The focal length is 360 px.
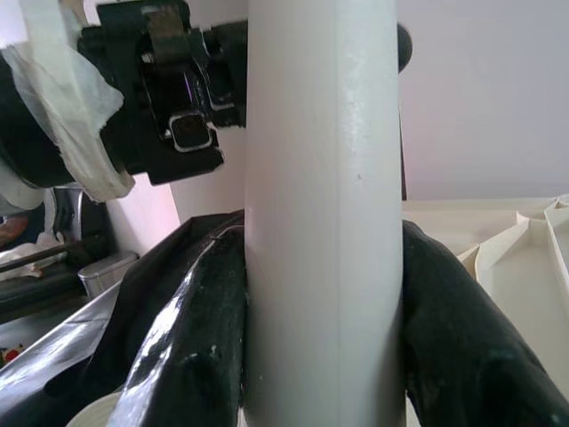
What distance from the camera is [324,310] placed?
0.207 ft

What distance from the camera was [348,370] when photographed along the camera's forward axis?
0.06 metres

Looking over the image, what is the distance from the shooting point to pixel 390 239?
67mm

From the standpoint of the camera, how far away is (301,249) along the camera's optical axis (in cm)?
6.5

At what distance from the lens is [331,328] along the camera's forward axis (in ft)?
0.21

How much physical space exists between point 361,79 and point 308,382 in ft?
0.18

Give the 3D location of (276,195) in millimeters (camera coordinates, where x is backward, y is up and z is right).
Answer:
(-68, 2, -2)

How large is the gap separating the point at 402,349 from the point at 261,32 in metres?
0.07

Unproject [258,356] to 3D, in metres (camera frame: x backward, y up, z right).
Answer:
(-0.069, -0.029, -0.005)

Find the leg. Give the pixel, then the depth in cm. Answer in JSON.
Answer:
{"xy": [325, 223], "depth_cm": 6.4}

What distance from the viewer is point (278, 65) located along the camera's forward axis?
0.07 metres

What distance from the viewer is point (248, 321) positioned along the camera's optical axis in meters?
0.07

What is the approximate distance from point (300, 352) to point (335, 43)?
5.7 cm

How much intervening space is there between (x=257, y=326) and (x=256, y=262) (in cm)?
1.2

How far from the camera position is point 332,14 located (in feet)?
0.22
